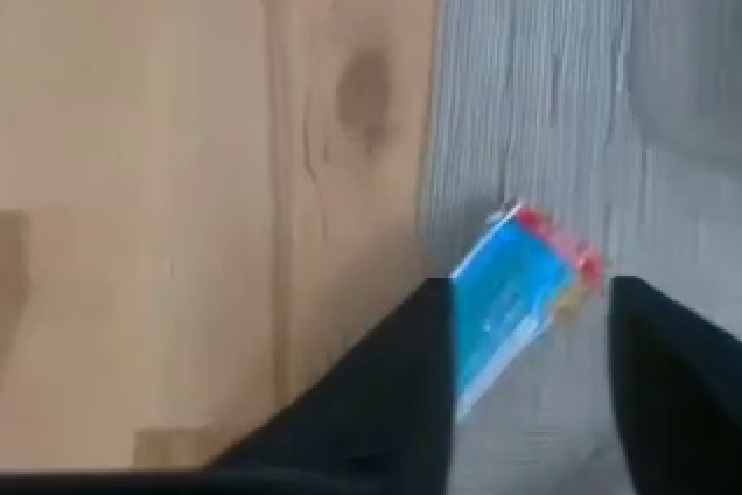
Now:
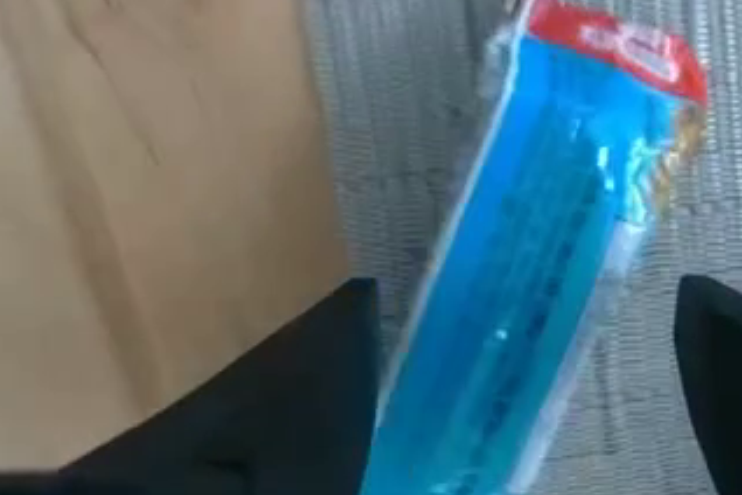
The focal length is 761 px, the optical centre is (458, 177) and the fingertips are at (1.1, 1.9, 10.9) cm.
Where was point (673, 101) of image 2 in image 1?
[575, 273]
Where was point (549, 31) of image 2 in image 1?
[523, 222]
